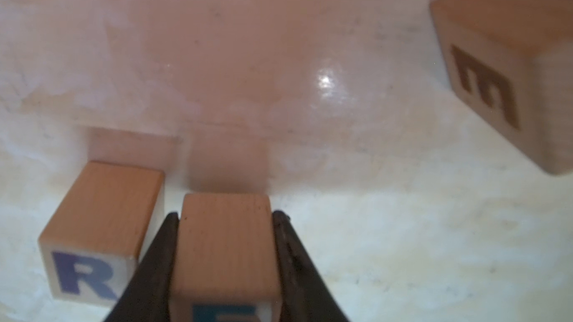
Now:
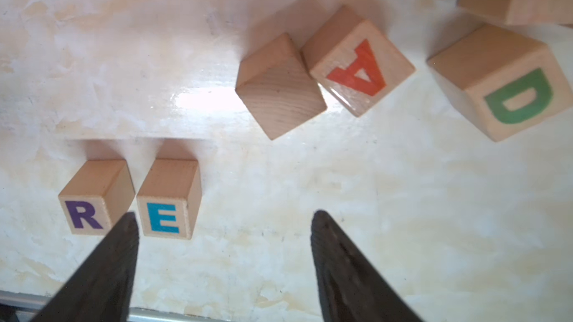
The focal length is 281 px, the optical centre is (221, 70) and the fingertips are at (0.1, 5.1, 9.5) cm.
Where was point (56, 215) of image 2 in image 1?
[19, 240]
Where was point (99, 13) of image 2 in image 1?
out of view
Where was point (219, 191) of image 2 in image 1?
[308, 222]
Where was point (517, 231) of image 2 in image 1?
out of view
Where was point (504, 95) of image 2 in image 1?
out of view
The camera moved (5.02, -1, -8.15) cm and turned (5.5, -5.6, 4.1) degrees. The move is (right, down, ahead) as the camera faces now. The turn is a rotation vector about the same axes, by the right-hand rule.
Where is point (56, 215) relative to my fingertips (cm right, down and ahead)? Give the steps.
Same point in image 1: (19, 240)
Lens distortion: small
With the camera's turn undone = (19, 240) rotated by (-5.5, 5.6, -4.1) degrees = (60, 280)
Shift in y = 280 − 215 = 65 px
Pixels from centre = 280 − 70 = 210 px
Depth = (focal length × move down − pixels from centre × move ahead) ÷ shift = (281 × (-1) − 210 × (-8.15)) ÷ 65 = (-281 − (-1711.5)) ÷ 65 = 1430.5 ÷ 65 = 22.0 cm
Right of the camera ≈ -13.0 cm
Down from the camera ≈ 10.6 cm
From the fingertips = (right, down, depth) − fingertips = (-13.0, 10.6, 22.0) − (0.1, 5.1, 9.5) = (-13.1, 5.5, 12.5) cm
Would the fingertips close on that exact spot? no
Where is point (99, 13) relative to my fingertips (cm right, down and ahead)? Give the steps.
Same point in image 1: out of view, so can't triangulate
Estimated depth ≈ 15.2 cm
Right of the camera ≈ -6.6 cm
Down from the camera ≈ -2.9 cm
From the fingertips = (right, down, depth) − fingertips = (-6.6, -2.9, 15.2) − (0.1, 5.1, 9.5) = (-6.7, -8.0, 5.7) cm
Would the fingertips close on that exact spot? no
